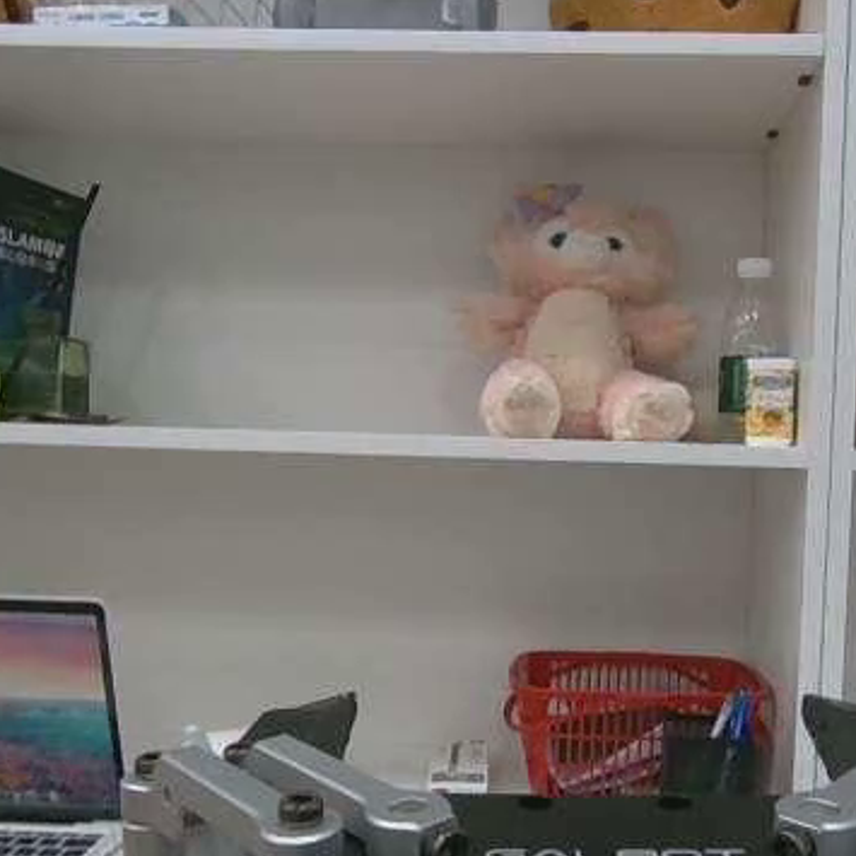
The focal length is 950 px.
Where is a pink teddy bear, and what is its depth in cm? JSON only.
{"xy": [582, 319], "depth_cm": 91.0}
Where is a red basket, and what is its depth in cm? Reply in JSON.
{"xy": [587, 712], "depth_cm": 85.9}
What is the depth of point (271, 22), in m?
0.871
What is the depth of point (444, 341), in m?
1.032
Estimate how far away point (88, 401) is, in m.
0.962
